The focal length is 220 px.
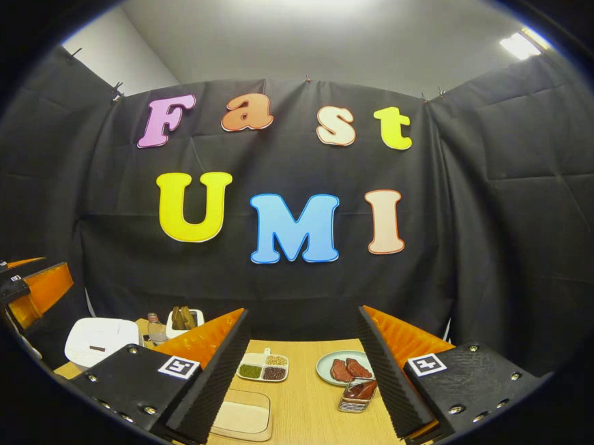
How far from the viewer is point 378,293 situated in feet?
2.775

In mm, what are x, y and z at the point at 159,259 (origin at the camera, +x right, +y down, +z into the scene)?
(-573, 178, 771)

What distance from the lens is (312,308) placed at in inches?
32.36

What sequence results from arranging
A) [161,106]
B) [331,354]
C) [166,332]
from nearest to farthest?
[166,332], [331,354], [161,106]

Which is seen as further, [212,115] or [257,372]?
[212,115]

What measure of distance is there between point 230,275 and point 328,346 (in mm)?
486

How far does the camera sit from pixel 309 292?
82.8cm

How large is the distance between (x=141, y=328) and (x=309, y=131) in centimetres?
123.5

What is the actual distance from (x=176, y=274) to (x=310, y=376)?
0.657 meters

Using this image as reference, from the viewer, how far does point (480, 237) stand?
71.0 cm

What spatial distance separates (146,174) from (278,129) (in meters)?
0.635

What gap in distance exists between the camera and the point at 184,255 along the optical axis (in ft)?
2.585

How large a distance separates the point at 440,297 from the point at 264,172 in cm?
100.4

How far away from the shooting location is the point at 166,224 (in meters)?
0.782

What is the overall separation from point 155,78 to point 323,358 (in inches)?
109.54

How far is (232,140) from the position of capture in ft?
2.797

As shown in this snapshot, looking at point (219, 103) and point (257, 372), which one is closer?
point (257, 372)

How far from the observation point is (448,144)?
35.78 inches

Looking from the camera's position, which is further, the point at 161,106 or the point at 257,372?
the point at 161,106

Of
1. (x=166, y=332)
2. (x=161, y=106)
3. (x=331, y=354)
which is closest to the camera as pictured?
(x=166, y=332)

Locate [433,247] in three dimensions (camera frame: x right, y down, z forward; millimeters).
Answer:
(639, 133, 883)

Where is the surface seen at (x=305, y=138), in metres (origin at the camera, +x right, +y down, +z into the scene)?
(0.037, -0.415, 0.894)

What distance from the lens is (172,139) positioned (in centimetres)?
82.0
